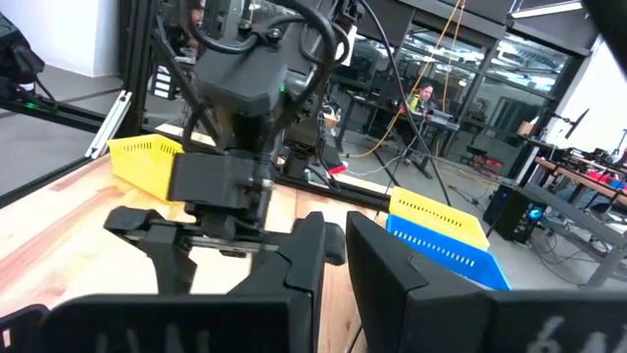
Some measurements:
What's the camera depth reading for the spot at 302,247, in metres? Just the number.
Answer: 0.08
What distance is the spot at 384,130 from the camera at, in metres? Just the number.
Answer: 4.34
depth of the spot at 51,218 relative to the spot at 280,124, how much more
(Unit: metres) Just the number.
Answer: 0.16
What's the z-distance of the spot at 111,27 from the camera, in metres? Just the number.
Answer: 3.57
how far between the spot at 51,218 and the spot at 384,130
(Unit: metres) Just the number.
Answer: 4.21
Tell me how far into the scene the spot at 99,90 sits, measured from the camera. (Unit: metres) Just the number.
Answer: 3.29
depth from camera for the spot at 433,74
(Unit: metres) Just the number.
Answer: 4.42
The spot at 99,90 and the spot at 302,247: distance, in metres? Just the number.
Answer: 3.99
